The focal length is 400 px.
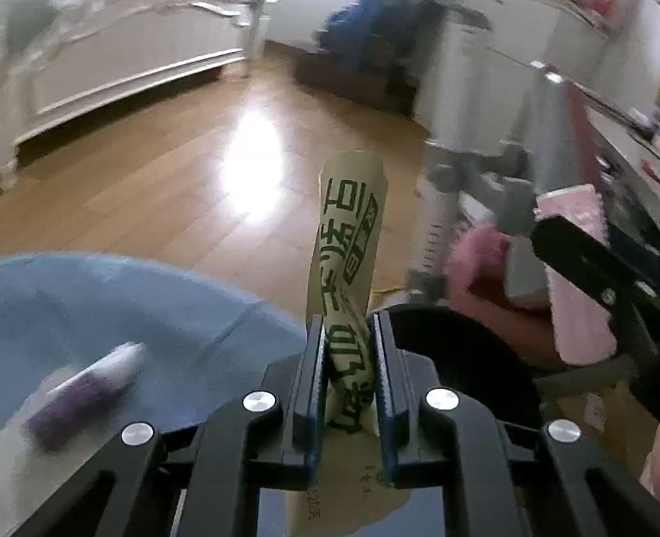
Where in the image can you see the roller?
(581,327)

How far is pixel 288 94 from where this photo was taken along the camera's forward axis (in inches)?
97.45

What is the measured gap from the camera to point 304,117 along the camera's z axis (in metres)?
2.214

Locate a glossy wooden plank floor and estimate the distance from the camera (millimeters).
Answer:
[178,184], 1433 millimeters

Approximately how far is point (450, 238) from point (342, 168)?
727 mm

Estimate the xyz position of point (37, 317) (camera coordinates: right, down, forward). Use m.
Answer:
(-0.241, 0.047, 0.260)

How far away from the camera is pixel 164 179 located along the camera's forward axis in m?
1.427

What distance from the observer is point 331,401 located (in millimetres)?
101

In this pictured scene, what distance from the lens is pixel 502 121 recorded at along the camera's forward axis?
208.7 cm

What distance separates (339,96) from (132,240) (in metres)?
2.006

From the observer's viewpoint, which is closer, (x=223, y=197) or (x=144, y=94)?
(x=223, y=197)

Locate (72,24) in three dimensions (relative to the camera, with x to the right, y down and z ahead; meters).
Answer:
(-0.948, -0.838, 0.994)

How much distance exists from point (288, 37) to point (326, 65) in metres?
1.088

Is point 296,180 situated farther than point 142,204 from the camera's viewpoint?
Yes

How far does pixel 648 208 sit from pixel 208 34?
7.445 feet

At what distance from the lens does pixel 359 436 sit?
10.1 cm

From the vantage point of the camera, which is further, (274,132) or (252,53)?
(252,53)

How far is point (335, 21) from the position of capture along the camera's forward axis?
7.870 feet

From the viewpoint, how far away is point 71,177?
127.5 centimetres
